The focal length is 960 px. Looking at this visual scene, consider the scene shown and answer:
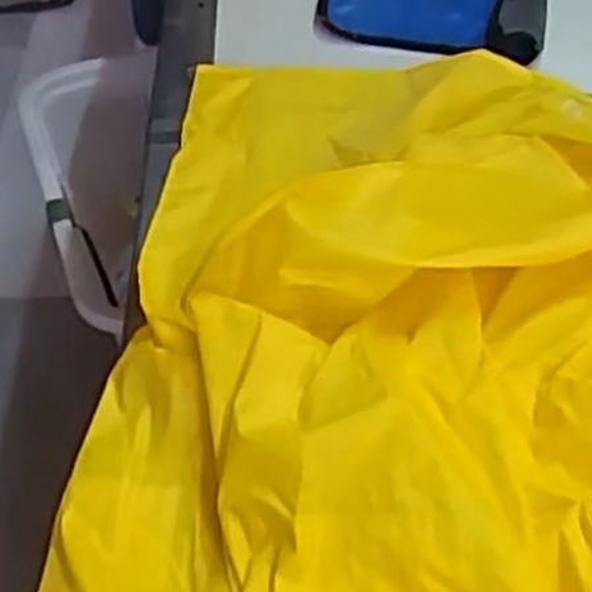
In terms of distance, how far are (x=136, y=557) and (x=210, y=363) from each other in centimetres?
11.9

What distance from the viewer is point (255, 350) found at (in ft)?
1.942

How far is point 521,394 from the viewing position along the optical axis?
615 millimetres

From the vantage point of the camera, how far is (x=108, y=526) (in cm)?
59.8

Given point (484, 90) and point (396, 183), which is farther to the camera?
point (484, 90)

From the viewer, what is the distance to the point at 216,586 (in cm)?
56.3

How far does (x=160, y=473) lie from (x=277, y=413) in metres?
0.091

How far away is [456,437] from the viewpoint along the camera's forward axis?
54.8 cm

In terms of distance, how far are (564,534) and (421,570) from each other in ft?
0.276

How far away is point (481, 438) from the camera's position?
55.8cm

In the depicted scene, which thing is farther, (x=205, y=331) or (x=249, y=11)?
(x=249, y=11)

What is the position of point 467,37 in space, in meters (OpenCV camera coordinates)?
(0.168, -0.254, 0.923)

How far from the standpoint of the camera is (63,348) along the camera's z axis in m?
1.740

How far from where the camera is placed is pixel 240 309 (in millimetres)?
610

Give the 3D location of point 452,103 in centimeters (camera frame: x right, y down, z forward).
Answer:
(13.9, -17.0, 83.7)

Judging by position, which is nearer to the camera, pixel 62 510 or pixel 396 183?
pixel 62 510

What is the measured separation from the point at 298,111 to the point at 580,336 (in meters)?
0.354

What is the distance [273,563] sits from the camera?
0.539m

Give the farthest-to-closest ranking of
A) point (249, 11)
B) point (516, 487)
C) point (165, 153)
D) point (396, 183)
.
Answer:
1. point (249, 11)
2. point (165, 153)
3. point (396, 183)
4. point (516, 487)

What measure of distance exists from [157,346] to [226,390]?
2.86 inches

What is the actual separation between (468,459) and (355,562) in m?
0.083

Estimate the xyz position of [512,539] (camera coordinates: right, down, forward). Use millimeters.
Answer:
(118, 132, 522)

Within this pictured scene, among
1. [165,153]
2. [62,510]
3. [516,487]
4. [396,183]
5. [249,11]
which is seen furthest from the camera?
[249,11]
